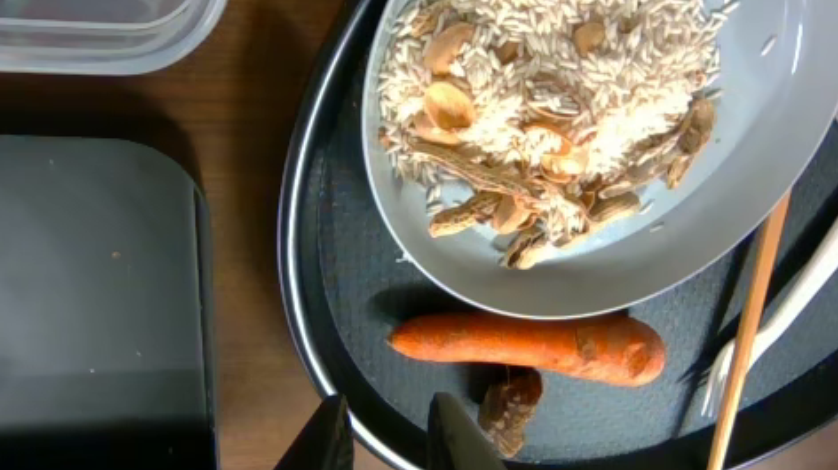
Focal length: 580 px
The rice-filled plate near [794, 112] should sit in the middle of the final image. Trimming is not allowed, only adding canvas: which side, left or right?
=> right
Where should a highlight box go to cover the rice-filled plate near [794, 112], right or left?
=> right
